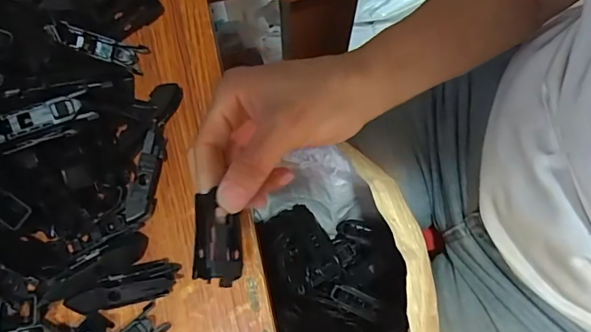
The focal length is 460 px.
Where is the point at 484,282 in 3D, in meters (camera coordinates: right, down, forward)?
(0.162, 0.101, 0.396)

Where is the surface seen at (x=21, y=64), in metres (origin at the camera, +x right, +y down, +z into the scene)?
(-0.166, -0.061, 0.270)

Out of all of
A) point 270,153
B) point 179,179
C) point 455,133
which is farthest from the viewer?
point 455,133

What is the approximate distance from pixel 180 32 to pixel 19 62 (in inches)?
4.50

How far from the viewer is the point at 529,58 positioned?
0.360 meters

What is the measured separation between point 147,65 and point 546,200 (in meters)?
0.293

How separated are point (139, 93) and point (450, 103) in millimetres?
263

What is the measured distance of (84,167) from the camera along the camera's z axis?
0.281 meters

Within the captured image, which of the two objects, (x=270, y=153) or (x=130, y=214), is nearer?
(x=270, y=153)

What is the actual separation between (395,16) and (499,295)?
692 millimetres

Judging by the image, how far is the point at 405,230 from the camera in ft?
0.947

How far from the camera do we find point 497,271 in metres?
0.385

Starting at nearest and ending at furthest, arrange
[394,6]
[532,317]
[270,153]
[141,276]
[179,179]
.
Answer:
[270,153] < [141,276] < [179,179] < [532,317] < [394,6]

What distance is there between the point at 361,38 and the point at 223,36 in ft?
0.944

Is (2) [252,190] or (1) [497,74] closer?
(2) [252,190]

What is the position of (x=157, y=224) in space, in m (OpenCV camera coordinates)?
(-0.094, 0.040, 0.304)

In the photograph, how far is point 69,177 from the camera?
276mm

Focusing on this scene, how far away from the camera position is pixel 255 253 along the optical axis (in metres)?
0.300

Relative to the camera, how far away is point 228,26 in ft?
2.957

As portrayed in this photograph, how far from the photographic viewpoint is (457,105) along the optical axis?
0.407 meters

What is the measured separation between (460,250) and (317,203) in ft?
0.442

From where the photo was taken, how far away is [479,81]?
1.281 ft

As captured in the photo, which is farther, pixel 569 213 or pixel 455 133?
pixel 455 133
